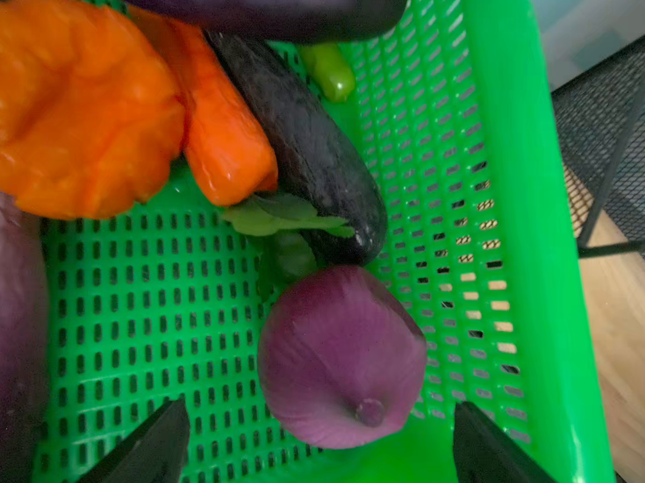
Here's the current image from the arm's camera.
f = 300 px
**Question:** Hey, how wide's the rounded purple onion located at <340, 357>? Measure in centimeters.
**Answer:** 6.7

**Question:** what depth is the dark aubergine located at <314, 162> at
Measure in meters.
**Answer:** 0.142

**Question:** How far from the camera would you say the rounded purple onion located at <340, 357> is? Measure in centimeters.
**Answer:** 10.8

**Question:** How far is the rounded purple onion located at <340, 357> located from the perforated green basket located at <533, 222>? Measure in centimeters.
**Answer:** 8.1

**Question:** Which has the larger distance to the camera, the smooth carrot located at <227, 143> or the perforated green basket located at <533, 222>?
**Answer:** smooth carrot

